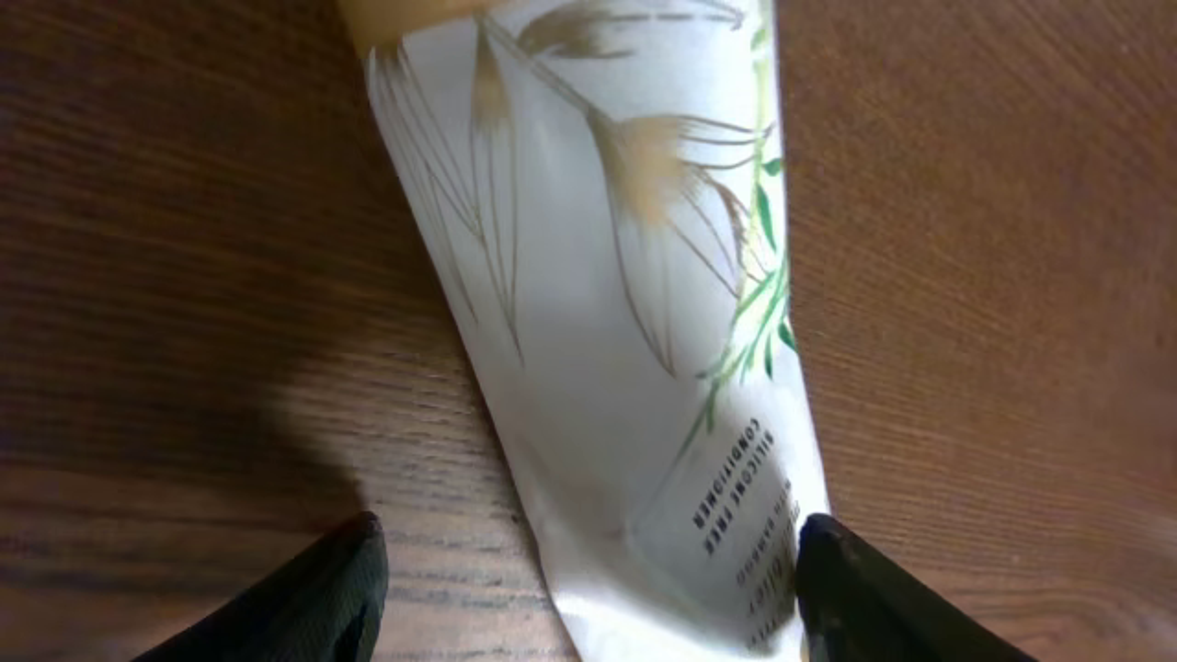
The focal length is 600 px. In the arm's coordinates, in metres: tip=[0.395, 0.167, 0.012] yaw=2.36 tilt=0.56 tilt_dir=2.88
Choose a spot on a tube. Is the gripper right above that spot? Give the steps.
Tube: at (578, 118)
Spot straight below the gripper: (561, 528)
Error right in the image ~ -0.008 m, ignoring height (the point only appears right of the landing spot because of the viewpoint)
Error up in the image ~ 0.062 m
Image right, in the arm's axes = (cos(yaw), sin(yaw)) = (cos(2.36), sin(2.36)) = (-0.710, 0.704)
Image up, in the arm's axes = (-sin(yaw), cos(yaw)) = (-0.704, -0.710)
Move = error right * image right + error up * image up = -0.008 * (-0.710, 0.704) + 0.062 * (-0.704, -0.710) = (-0.038, -0.050) m
Goal = tip + move = (0.395, 0.167) + (-0.038, -0.050) = (0.357, 0.117) m
Length of the move = sqrt((-0.038)**2 + (-0.050)**2) = 0.063 m
Lined up (within 0.02 m)? 0.063 >= 0.02, so no
